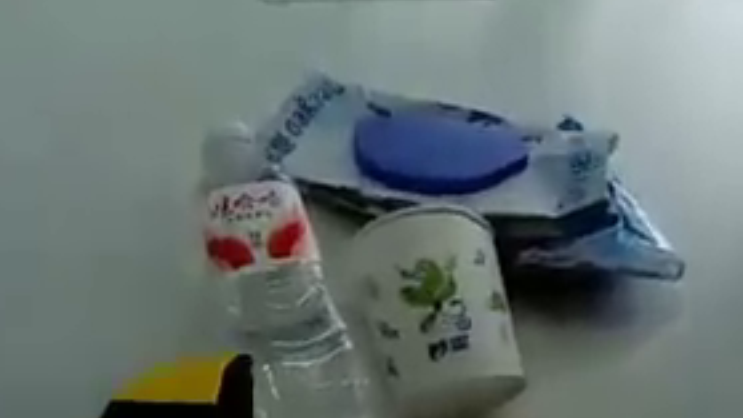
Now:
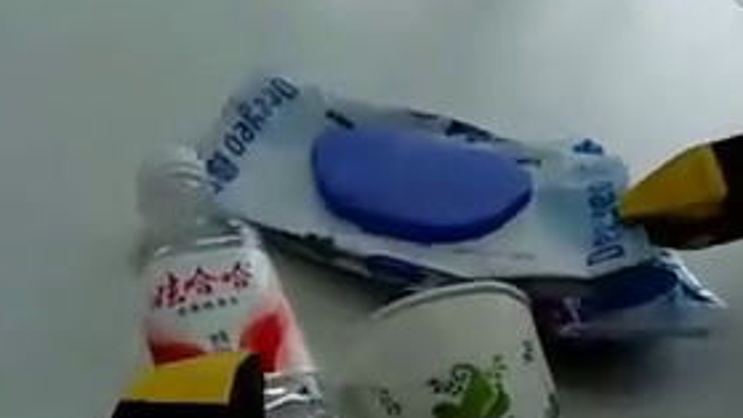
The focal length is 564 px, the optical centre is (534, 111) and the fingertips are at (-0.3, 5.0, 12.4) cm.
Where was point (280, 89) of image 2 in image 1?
[331, 87]
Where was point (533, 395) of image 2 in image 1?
[480, 288]
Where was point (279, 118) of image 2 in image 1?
[330, 108]
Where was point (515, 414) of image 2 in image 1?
[460, 297]
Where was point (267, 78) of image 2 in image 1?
[320, 79]
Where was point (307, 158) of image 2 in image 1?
[350, 137]
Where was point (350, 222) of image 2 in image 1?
[378, 180]
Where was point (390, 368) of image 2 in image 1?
[374, 262]
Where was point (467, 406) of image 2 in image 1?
[425, 289]
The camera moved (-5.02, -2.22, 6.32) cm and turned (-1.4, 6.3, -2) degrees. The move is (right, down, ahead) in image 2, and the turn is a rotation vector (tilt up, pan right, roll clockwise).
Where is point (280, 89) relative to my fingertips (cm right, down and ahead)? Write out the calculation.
In image 1: (331, 87)
Lens distortion: too large to triangulate
Depth ≈ 28.2 cm
Right of the camera ≈ -13.6 cm
Down from the camera ≈ -1.2 cm
Offset = (right, down, depth) - fingertips = (-13.6, -1.2, 28.2) - (-0.3, 5.0, 12.4) = (-13.3, -6.2, 15.8) cm
Between the fingers? no
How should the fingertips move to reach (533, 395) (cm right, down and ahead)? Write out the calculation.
In image 1: (480, 288)
Lens distortion: noticeable, but triangulation still works here
Corrected for the turn = (480, 288) rotated by (1.4, -6.3, 2) degrees = (411, 273)
Disparity in x = 411 - 533 = -122 px
Pixels from centre = 411 - 534 = -123 px
Depth = (focal length * move right - pixels from centre * move ahead) / disparity = (564 * (-5.02) - (-123) * 6.32) / (-122) = (-2831.28 - (-777.36)) / (-122) = -2053.92 / (-122) = 16.8 cm
Right of the camera ≈ 0.0 cm
Down from the camera ≈ 9.3 cm
Offset = (right, down, depth) - fingertips = (0.0, 9.3, 16.8) - (-0.3, 5.0, 12.4) = (0.3, 4.3, 4.4) cm
Between the fingers? no
